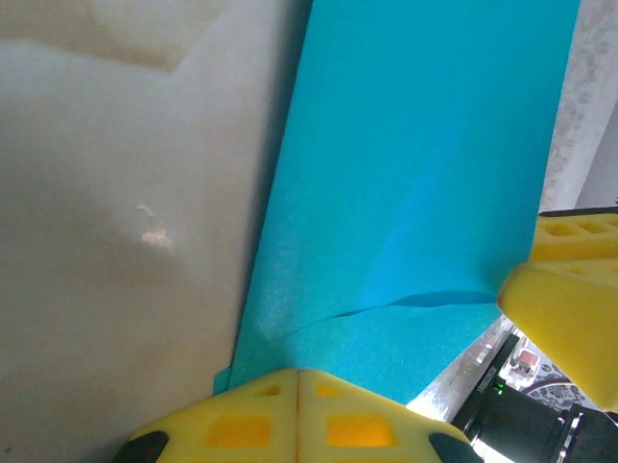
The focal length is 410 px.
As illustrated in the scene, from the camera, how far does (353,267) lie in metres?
0.09

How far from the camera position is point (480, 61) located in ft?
0.32

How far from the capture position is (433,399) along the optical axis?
0.811 feet

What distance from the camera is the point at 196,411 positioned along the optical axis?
70mm

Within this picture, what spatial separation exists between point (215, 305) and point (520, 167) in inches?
3.93

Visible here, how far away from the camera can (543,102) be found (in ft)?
0.39

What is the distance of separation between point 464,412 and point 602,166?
1.270ft

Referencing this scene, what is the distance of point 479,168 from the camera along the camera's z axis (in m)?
0.11

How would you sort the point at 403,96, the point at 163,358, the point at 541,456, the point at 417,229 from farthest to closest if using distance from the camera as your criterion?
1. the point at 541,456
2. the point at 417,229
3. the point at 403,96
4. the point at 163,358

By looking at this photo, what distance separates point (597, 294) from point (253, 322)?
8.6 cm

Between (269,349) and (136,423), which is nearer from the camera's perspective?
(136,423)

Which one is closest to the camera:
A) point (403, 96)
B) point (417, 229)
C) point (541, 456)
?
point (403, 96)

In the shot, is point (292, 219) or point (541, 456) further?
point (541, 456)

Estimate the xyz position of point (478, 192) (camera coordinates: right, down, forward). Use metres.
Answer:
(0.048, -0.011, 0.118)

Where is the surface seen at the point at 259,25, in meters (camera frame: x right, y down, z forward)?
(-0.007, -0.028, 0.055)

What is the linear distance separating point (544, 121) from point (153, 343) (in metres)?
0.12

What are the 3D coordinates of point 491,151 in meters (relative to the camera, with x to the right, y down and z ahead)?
(0.050, -0.022, 0.115)

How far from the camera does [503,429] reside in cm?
38.0

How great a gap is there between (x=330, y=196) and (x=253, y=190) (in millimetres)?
18

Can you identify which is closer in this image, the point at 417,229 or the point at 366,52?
the point at 366,52

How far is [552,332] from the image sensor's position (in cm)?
11.0

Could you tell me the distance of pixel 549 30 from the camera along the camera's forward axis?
0.356 ft

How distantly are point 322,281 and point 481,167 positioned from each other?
0.06 m
